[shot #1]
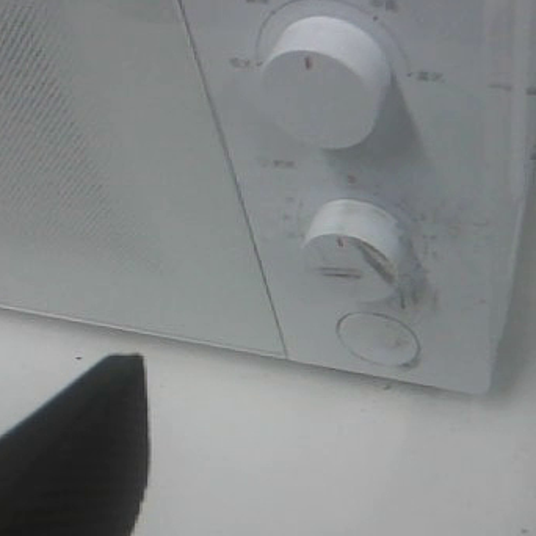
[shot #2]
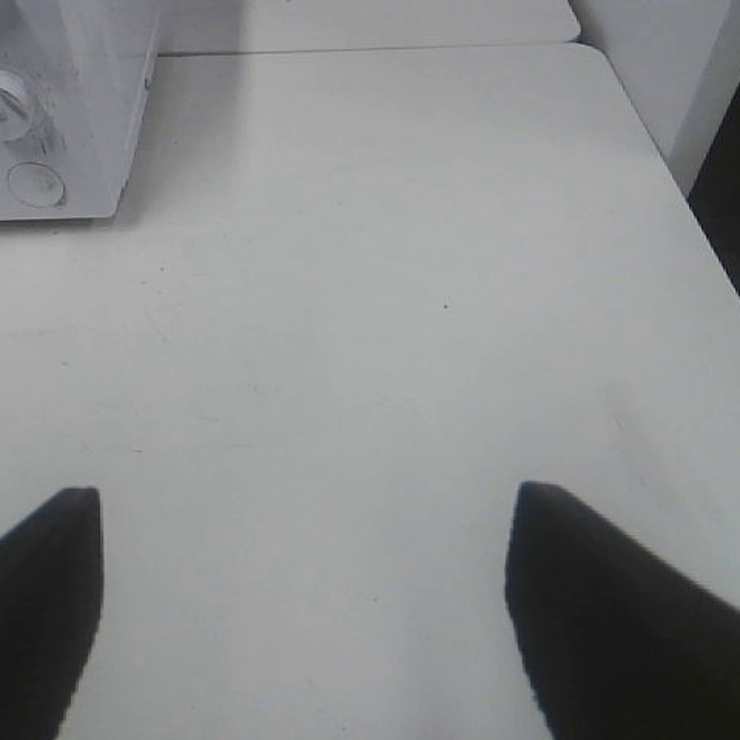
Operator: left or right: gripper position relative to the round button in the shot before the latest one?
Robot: left
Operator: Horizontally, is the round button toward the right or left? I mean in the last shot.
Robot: left
